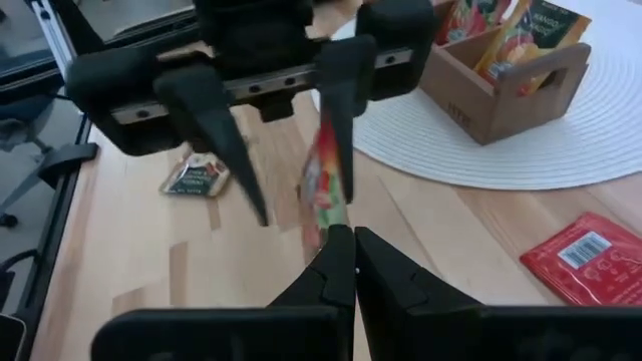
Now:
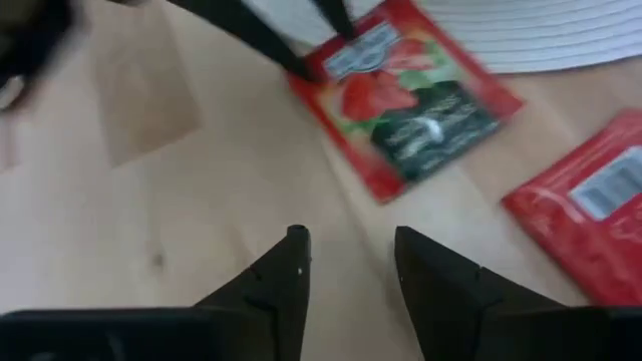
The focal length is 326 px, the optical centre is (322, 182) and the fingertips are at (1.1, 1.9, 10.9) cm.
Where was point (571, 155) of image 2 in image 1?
[557, 235]
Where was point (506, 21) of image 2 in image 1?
[510, 162]
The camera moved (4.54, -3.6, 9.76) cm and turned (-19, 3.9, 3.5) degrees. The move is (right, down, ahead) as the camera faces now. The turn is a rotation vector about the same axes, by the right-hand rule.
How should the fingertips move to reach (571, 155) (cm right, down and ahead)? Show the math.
Same point in image 1: (557, 235)
Lens distortion: small
With the camera's turn undone = (557, 235) rotated by (19, -3.9, -3.5) degrees = (526, 113)
Shift in x = 526 - 571 = -45 px
Pixels from centre = 526 - 322 = 204 px
Depth = (focal length * move right - pixels from centre * move ahead) / shift = (326 * 4.54 - 204 * 9.76) / (-45) = (1480.04 - 1991.04) / (-45) = -511 / (-45) = 11.4 cm
Right of the camera = (x - centre x) * depth / focal length = (571 - 322) * 11.4 / 326 = 8.7 cm
Down from the camera = (y - centre y) * depth / focal length = (155 - 182) * 11.4 / 326 = -0.9 cm
Offset = (right, down, depth) - fingertips = (8.7, -0.9, 11.4) - (1.1, 1.9, 10.9) = (7.6, -2.8, 0.5) cm
If I closed now, would that point be between the fingertips? no
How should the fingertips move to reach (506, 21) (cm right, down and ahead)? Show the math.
Same point in image 1: (510, 162)
Lens distortion: small, but there's too little parallax to triangulate reliably
Estimated depth: about 14.1 cm
Right of the camera = (x - centre x) * depth / focal length = (506 - 322) * 14.1 / 326 = 8.0 cm
Down from the camera = (y - centre y) * depth / focal length = (21 - 182) * 14.1 / 326 = -7.0 cm
Offset = (right, down, depth) - fingertips = (8.0, -7.0, 14.1) - (1.1, 1.9, 10.9) = (6.9, -8.9, 3.2) cm
If I closed now, would that point be between the fingertips? no
